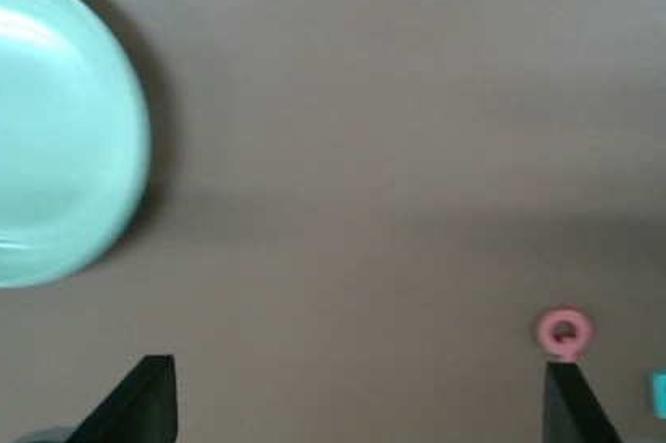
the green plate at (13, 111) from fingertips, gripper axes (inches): 8.9 left, 2.7 up, 8.7 forward
